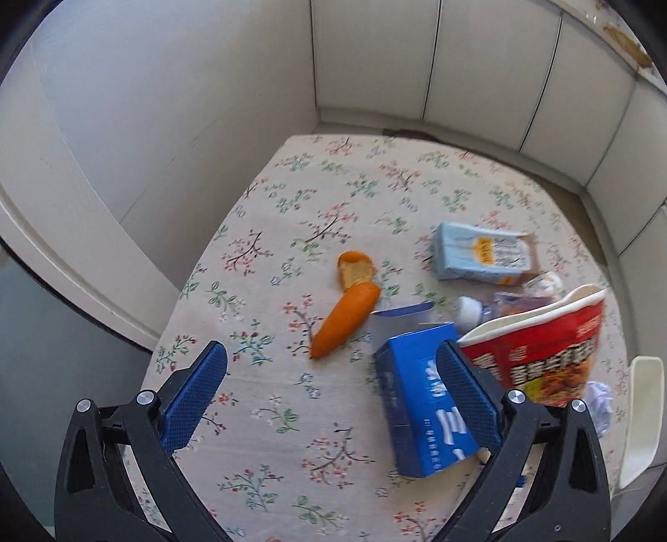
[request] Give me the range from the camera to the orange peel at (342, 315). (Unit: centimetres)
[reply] 20.3 cm
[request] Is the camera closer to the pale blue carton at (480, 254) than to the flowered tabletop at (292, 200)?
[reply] yes
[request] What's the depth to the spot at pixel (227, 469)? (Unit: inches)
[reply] 6.0 in
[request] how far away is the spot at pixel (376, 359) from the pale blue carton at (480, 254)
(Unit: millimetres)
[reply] 140 mm
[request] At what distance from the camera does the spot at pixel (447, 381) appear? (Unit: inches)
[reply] 3.7 in
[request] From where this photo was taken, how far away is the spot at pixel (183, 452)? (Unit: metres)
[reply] 0.156 m
